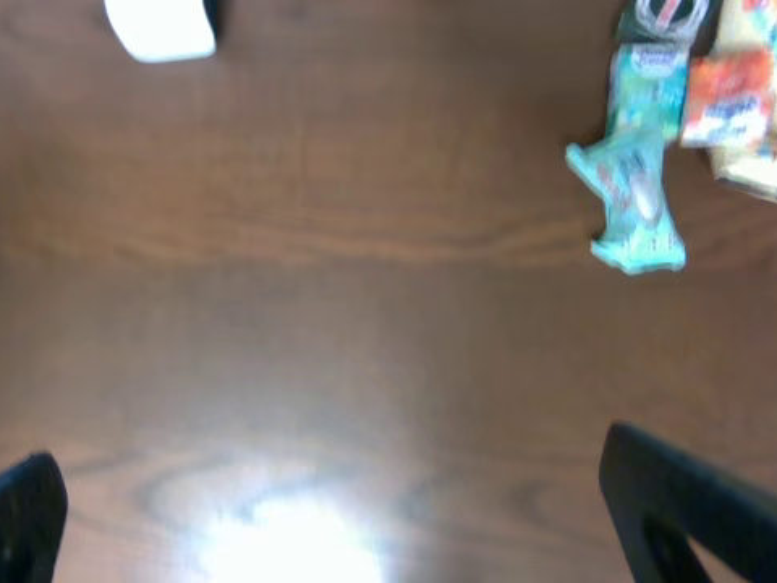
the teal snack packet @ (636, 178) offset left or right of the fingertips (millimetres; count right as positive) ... 252
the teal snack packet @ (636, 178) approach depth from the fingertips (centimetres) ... 34
